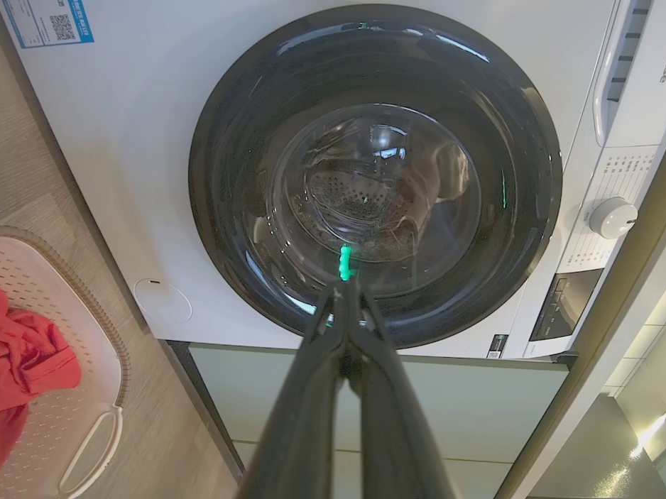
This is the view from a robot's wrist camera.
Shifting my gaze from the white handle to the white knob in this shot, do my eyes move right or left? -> Right.
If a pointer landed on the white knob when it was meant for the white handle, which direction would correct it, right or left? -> Left.
